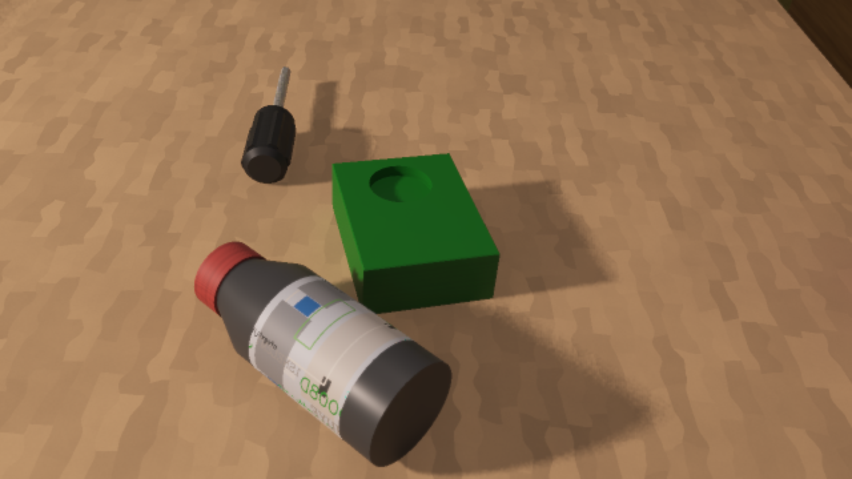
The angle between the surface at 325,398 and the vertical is 19 deg.
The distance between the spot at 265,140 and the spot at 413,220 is 101 mm.
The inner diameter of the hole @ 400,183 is 30 mm.
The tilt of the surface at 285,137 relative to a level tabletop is 53 deg.
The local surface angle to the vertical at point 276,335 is 40 deg.
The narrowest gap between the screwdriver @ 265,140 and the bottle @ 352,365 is 81 mm.
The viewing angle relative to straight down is 51 deg.
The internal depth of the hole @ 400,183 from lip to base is 6 mm.
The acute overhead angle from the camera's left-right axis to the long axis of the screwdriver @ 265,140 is 88 deg.
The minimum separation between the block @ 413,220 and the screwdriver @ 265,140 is 30 mm.
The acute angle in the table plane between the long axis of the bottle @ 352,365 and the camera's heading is 52 deg.
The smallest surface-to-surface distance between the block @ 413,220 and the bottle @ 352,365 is 17 mm.
